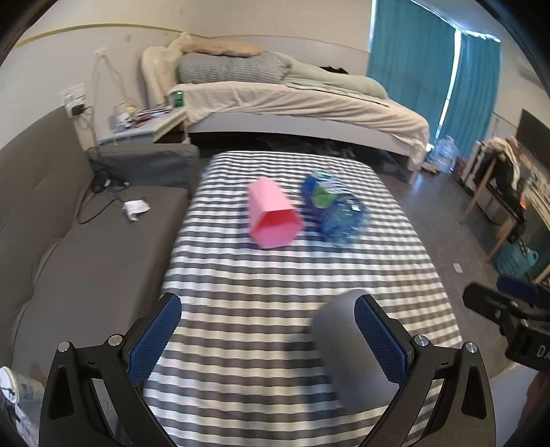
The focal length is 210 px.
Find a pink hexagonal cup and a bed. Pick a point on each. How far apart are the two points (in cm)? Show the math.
Pink hexagonal cup: at (273, 214), depth ≈ 24.9 cm
Bed: at (292, 100), depth ≈ 118.1 cm
Difference across the image ≈ 87.8 cm
Depth difference = 118.1 - 24.9 = 93.2 cm
Total distance = √(difference across the image² + depth difference²) = √(87.8² + 93.2²) = 128.0 cm
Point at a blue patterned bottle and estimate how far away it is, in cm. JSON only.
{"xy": [335, 209], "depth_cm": 25.9}
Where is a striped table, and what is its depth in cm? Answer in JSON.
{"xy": [275, 268], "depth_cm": 26.1}
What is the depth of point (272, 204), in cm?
25.4
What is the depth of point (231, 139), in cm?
172.8
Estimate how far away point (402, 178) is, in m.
1.57
